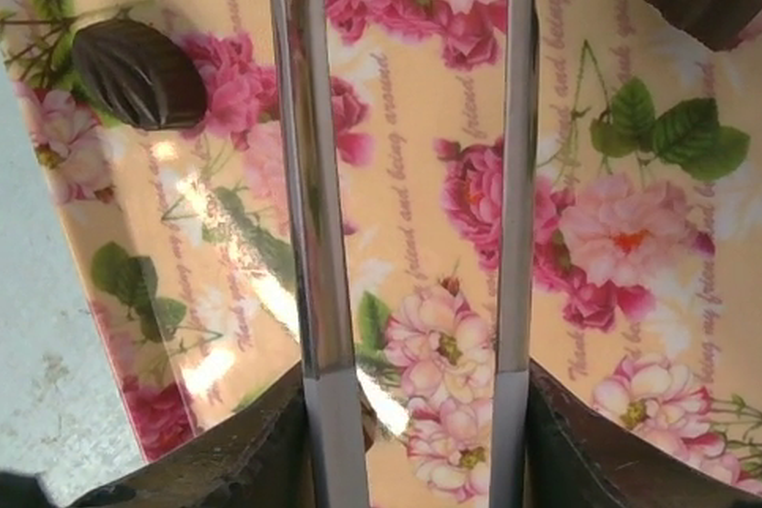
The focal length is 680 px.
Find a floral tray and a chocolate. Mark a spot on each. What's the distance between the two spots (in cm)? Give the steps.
Floral tray: at (717, 153), depth ≈ 16.4 cm
Chocolate: at (141, 79), depth ≈ 17.6 cm
Difference in the image plane ≈ 14.6 cm
Depth difference = 17.6 - 16.4 = 1.2 cm
Total distance = √(difference in the image plane² + depth difference²) = √(14.6² + 1.2²) = 14.6 cm
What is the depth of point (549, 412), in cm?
10.5
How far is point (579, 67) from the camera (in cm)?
16.3
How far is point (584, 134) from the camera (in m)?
0.169
